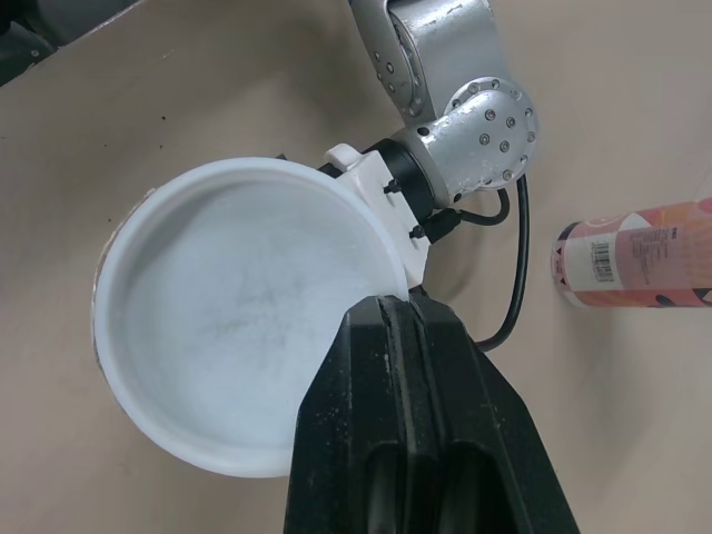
The estimated depth of the point at [317, 302] from the camera is four inches.
The estimated depth of the point at [217, 284] from the camera is four inches.
The estimated depth of the point at [211, 239] from the camera is four inches.
The estimated depth of the point at [211, 375] from the camera is four inches.
The estimated depth of the point at [39, 169] from the camera is eight inches.
The estimated depth of the point at [206, 292] from the camera is four inches.
